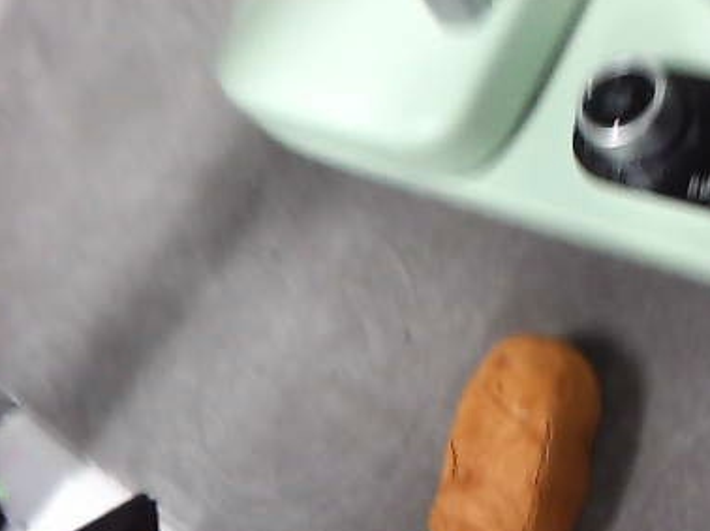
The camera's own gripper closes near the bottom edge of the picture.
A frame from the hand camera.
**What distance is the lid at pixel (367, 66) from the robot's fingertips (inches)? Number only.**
10.6

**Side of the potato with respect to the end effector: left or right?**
right

